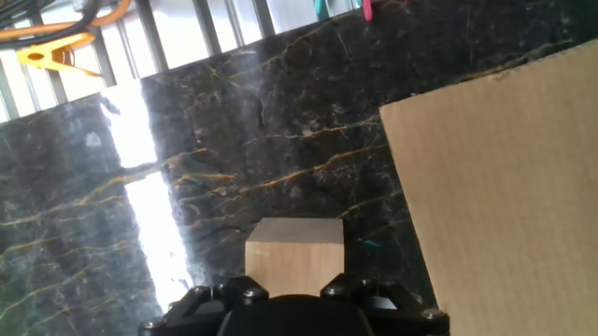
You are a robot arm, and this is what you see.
Give the depth of pixel 56,45 relative to the camera. [metres]
Answer: 0.295 metres.
Find the distance between pixel 488,77 and the camera. [metres]
Answer: 0.279 metres.
Could you estimate how far pixel 575,195 is from the camera, in metres?
Answer: 0.279 metres.
